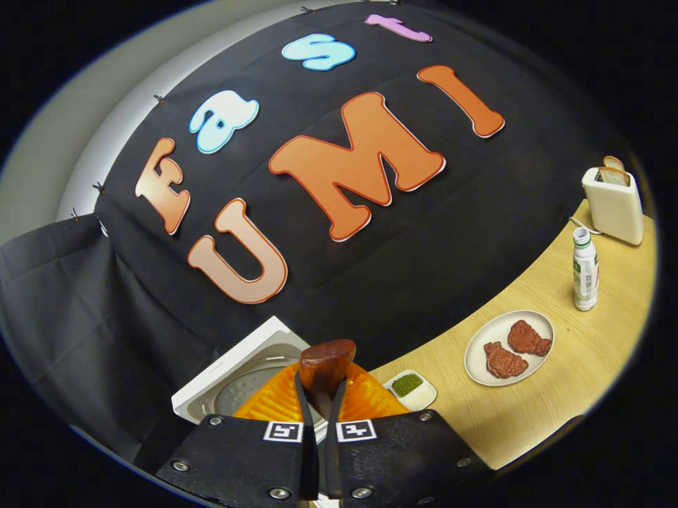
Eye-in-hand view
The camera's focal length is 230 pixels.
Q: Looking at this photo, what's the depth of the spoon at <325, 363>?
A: The estimated depth of the spoon at <325, 363> from the camera is 10.1 centimetres.
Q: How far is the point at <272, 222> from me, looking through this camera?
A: The camera sees the point at <272, 222> at a depth of 59.5 centimetres.
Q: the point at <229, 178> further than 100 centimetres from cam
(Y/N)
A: N
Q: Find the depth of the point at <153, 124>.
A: In camera coordinates, the point at <153, 124> has a depth of 51.3 centimetres.
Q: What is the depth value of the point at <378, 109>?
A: The point at <378, 109> has a depth from the camera of 47.0 centimetres.
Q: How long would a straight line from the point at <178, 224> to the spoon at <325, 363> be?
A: The Euclidean distance from the point at <178, 224> to the spoon at <325, 363> measures 77.4 centimetres.
